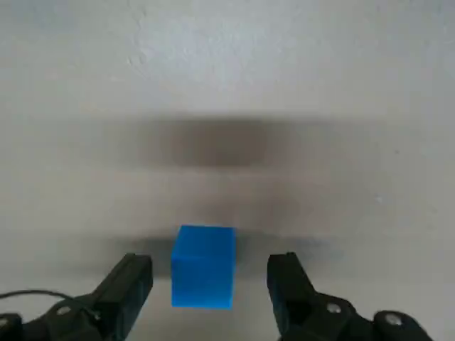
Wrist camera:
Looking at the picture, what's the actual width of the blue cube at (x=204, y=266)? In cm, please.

~3 cm

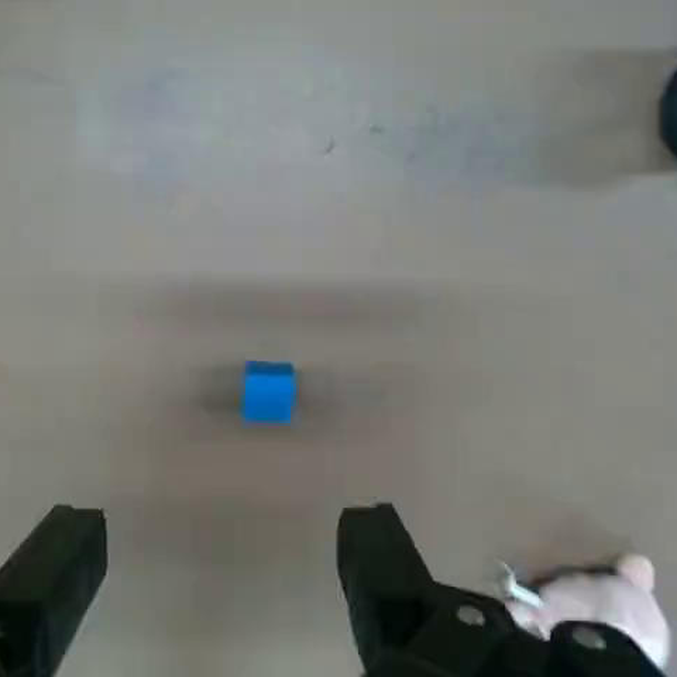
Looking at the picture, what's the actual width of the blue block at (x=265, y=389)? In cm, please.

~4 cm

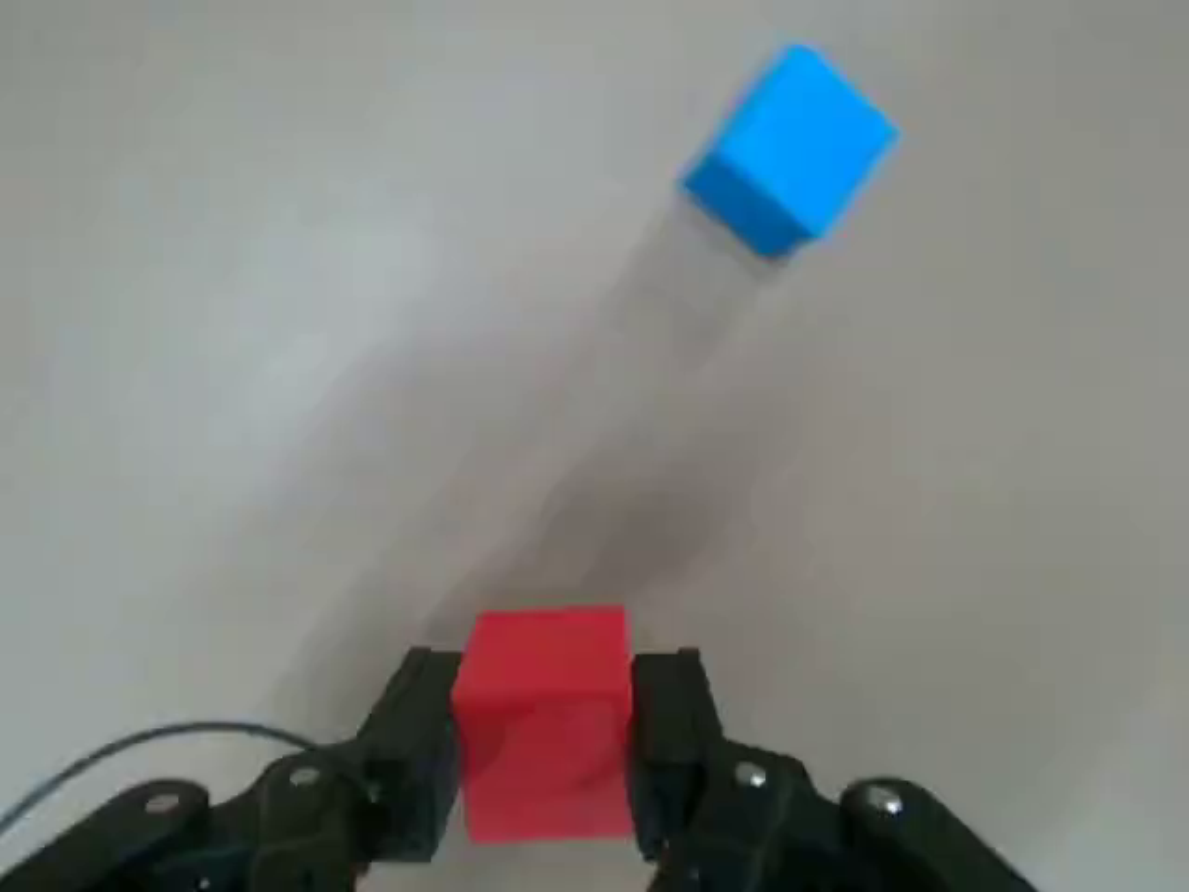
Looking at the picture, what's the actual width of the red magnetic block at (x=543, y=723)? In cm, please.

~3 cm

